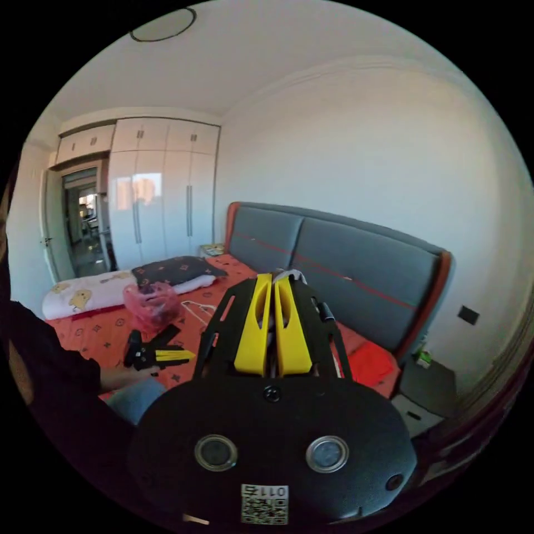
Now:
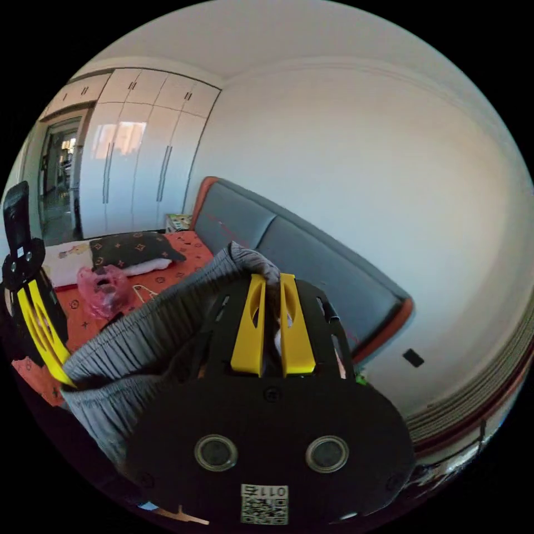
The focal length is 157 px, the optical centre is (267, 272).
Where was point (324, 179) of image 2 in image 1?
[336, 174]
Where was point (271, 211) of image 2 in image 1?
[298, 215]
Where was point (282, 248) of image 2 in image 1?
[318, 242]
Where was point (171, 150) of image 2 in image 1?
[191, 189]
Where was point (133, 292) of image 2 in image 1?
[182, 307]
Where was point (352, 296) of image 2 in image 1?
[394, 265]
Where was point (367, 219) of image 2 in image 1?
[384, 195]
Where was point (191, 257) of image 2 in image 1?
[232, 273]
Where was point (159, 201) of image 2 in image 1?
[190, 235]
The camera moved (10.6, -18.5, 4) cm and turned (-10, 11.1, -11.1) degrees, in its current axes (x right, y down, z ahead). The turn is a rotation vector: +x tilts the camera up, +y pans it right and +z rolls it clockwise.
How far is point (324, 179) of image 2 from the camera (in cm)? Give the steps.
In image 1: (336, 174)
Lens distortion: too large to triangulate
Depth by eye ~ 91.6 cm
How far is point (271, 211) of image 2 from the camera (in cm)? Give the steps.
In image 1: (298, 215)
Lens distortion: small
Corrected for the turn = (298, 215) rotated by (10, -11.1, 11.1) degrees = (282, 188)
Shift in y = 188 - 211 = -23 px
Pixels from centre = 188 - 272 = -84 px
Depth = (focal length * move down - pixels from centre * move ahead) / shift = (157 * (-18.5) - (-84) * 4) / (-23) = (-2904.5 - (-336)) / (-23) = -2568.5 / (-23) = 111.7 cm
